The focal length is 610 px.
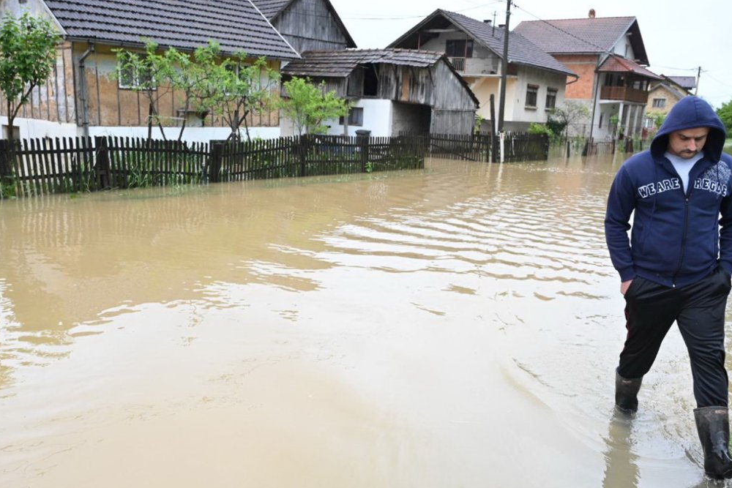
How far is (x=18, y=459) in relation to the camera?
3.28 metres

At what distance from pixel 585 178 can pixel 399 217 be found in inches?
465

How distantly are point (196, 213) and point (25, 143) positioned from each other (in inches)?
146

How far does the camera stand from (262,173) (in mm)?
15622

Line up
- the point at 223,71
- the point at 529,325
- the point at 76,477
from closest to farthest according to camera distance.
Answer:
the point at 76,477 → the point at 529,325 → the point at 223,71

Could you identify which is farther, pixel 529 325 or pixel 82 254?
pixel 82 254

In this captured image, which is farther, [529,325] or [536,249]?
[536,249]

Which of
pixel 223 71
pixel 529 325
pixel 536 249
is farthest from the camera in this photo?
pixel 223 71

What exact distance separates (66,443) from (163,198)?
30.3ft

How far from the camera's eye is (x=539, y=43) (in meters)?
42.8

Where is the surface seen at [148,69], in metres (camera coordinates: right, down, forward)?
(-5.45, -4.38, 15.07)

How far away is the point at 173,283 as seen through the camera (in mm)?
6556

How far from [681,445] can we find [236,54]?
16.0 metres

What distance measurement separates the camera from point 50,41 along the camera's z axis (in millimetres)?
12137

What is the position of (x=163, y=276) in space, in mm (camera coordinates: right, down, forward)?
(-2271, 368, 6778)

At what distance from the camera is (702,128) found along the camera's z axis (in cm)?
337

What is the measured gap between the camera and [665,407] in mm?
4294

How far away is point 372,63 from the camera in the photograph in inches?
961

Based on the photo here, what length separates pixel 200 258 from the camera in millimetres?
7653

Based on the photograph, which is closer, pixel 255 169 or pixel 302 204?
pixel 302 204

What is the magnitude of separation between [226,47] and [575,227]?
41.6 ft

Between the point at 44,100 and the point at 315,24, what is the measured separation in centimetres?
1449

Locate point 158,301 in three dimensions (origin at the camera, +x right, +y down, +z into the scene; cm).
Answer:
(-205, 56, 596)
